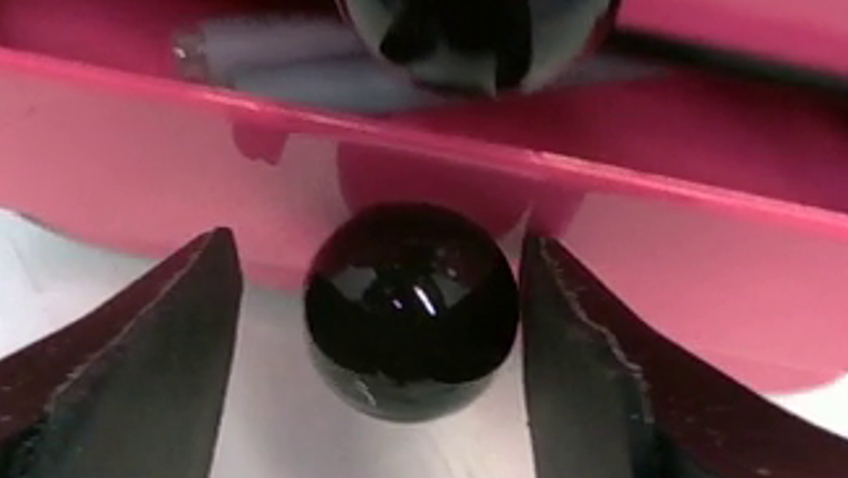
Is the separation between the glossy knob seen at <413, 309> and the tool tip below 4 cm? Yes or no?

Yes.

